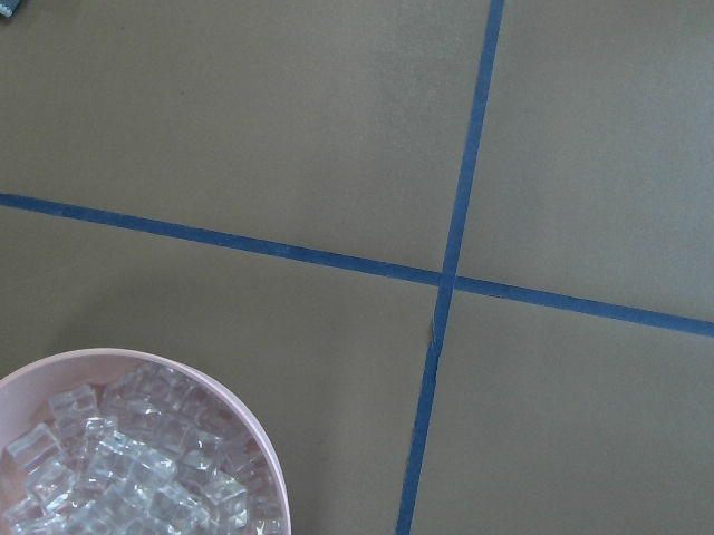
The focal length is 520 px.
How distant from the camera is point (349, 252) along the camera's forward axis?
0.375m

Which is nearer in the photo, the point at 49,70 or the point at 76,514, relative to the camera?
the point at 76,514

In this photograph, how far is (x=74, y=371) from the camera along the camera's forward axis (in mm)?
303

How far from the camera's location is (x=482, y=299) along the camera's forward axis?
369mm

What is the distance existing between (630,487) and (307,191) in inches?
12.14

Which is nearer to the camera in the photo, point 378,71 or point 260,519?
point 260,519

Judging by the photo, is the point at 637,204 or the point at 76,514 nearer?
the point at 76,514

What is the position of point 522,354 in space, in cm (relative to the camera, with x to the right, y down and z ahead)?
(11.6, 6.3, 36.5)

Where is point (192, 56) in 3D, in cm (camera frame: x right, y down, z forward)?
(-12.6, -15.9, 39.1)

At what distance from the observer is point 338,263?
37.4 cm

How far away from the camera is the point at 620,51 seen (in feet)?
1.250

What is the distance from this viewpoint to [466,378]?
36.5cm

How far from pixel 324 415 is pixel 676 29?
0.384 m

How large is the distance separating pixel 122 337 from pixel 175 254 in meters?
0.071

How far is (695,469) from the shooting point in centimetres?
35.5

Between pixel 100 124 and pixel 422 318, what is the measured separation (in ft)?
0.920

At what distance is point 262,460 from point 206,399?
51 mm

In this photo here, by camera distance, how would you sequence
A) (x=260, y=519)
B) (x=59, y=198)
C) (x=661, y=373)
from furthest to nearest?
(x=59, y=198) > (x=661, y=373) > (x=260, y=519)

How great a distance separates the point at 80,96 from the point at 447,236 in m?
0.296

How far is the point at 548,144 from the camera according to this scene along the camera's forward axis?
1.236 ft

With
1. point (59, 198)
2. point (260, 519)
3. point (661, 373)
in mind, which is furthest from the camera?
point (59, 198)

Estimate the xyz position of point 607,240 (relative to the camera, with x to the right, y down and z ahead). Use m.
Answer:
(0.179, -0.018, 0.370)

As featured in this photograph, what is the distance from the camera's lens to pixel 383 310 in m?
0.370
